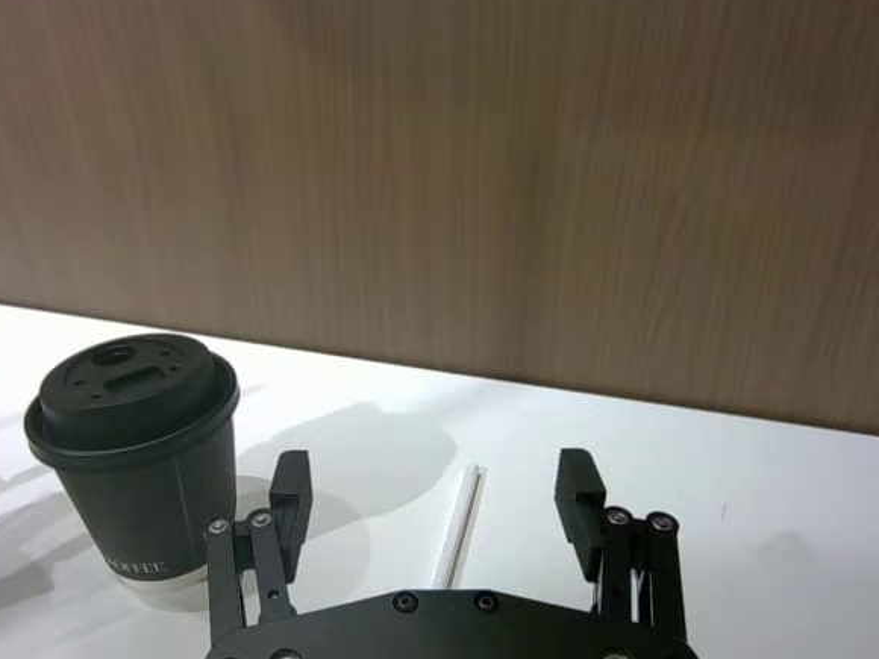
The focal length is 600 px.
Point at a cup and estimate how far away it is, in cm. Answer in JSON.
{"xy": [129, 418], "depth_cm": 23.9}
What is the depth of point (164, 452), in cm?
24.1
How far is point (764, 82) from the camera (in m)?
0.315
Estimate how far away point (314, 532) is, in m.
0.326
